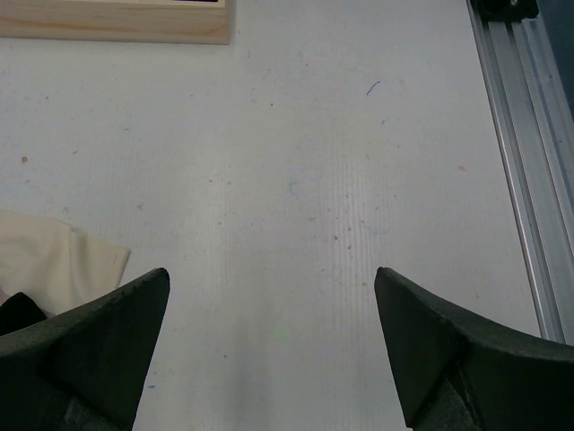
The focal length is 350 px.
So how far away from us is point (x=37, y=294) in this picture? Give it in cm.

approximately 29.5 cm

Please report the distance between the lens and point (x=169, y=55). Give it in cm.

approximately 38.3 cm

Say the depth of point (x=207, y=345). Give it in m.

approximately 0.297 m

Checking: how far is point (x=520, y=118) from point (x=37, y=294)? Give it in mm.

approximately 516 mm

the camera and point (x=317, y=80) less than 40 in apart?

yes

